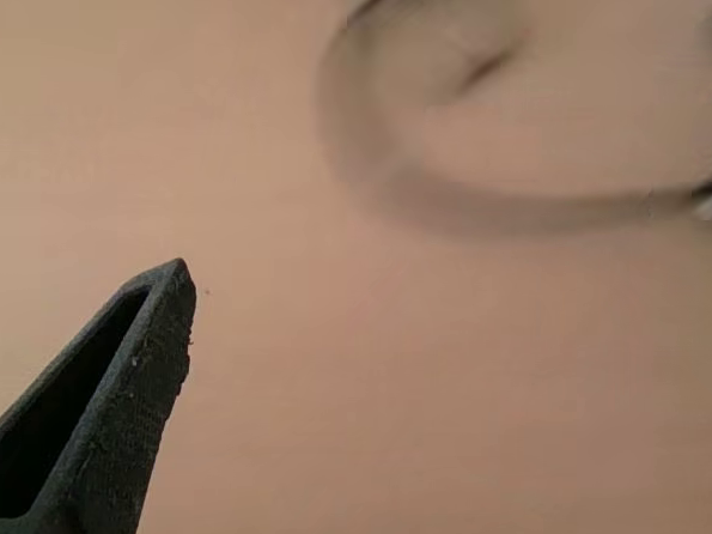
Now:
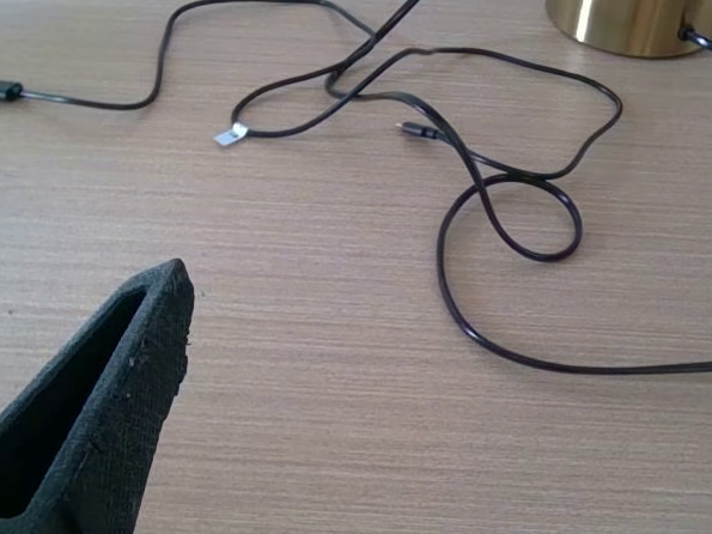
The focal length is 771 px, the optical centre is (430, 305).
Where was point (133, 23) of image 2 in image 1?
out of view
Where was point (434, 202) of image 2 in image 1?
[335, 3]
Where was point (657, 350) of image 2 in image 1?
[594, 176]
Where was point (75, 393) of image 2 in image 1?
on the gripper
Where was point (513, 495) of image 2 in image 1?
[440, 356]
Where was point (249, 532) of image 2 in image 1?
hidden
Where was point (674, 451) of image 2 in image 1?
[611, 294]
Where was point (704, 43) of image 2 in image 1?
out of view
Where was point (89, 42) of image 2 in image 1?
out of view
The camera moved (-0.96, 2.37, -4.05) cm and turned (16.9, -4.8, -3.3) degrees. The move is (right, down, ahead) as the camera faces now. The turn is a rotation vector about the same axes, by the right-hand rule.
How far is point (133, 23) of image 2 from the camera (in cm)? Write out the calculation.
Match in image 1: out of view, so can't triangulate
Depth by eye ~ 49.5 cm
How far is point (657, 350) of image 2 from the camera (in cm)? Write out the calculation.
Match in image 1: (594, 176)
Lens distortion: small
With the camera's turn undone = (594, 176) rotated by (-16.9, 4.8, 3.3) degrees = (663, 417)
Parallax in y = 417 - 350 = 67 px
Pixels from centre = 417 - 305 = 112 px
Depth = (focal length * move down - pixels from centre * move ahead) / parallax = (771 * 2.37 - 112 * (-4.05)) / 67 = (1827.27 - (-453.6)) / 67 = 2280.87 / 67 = 34.0 cm
